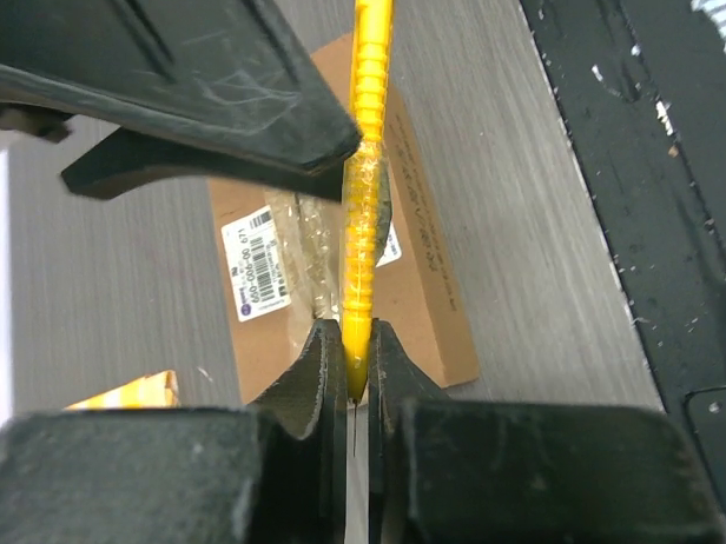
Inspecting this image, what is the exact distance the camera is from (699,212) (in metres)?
0.295

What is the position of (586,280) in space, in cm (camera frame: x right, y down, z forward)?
(15.6, 0.6, 32.0)

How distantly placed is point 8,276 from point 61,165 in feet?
0.565

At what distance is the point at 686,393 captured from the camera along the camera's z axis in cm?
28.4

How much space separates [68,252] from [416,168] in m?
0.472

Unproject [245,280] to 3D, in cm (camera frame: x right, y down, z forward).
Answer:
(-8.4, 0.6, 33.3)

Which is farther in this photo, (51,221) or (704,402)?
(51,221)

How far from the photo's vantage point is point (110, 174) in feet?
0.554

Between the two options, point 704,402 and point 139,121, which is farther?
point 704,402

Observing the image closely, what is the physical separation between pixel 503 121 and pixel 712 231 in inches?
6.37

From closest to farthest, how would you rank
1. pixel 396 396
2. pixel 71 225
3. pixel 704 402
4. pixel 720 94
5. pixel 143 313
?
pixel 396 396, pixel 704 402, pixel 720 94, pixel 143 313, pixel 71 225

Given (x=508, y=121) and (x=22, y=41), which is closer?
(x=22, y=41)

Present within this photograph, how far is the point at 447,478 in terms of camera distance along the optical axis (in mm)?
31

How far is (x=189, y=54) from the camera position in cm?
8.9

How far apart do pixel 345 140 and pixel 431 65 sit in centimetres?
34.9

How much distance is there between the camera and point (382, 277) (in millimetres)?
285

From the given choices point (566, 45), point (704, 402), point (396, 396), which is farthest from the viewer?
point (566, 45)

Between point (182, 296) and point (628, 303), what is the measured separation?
0.409 metres

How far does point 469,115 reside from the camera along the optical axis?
375 millimetres

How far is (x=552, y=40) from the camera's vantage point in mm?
355

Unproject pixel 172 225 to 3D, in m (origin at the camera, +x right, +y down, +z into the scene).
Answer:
(-0.208, -0.051, 0.506)

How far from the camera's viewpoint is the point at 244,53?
0.089 meters

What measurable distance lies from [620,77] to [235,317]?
12.86 inches
